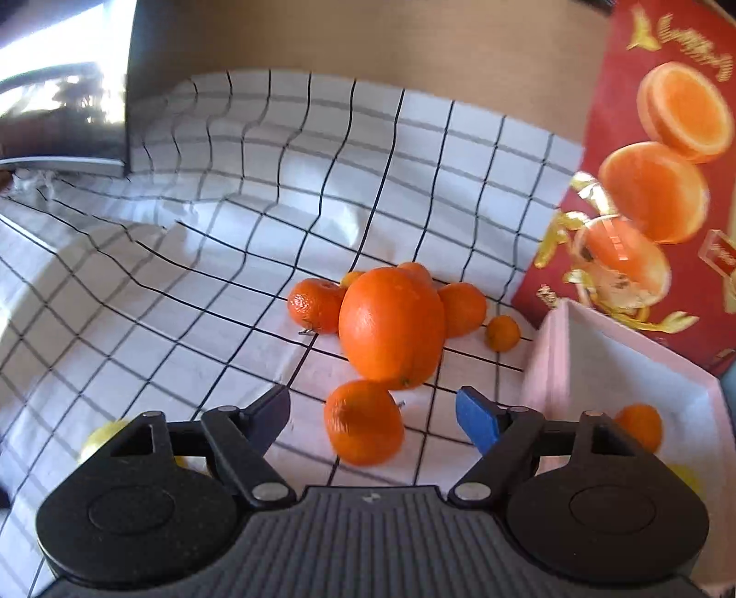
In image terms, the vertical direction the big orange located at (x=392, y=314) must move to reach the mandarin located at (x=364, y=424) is down.
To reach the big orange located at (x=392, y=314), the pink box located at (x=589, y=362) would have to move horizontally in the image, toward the left.
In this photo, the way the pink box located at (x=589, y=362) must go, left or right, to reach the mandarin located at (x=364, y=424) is left.
